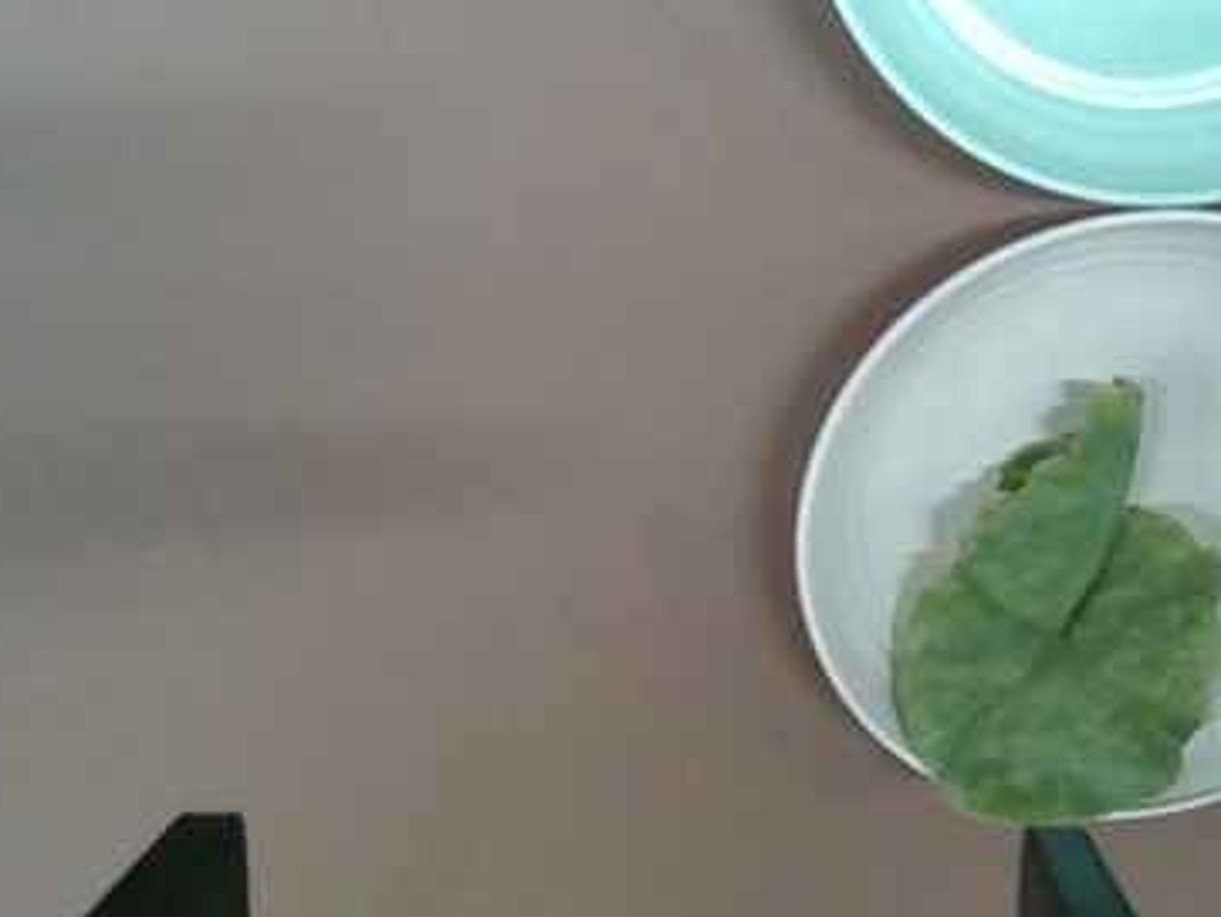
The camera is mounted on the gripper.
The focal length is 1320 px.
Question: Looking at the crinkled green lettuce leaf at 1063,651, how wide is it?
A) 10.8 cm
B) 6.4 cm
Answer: A) 10.8 cm

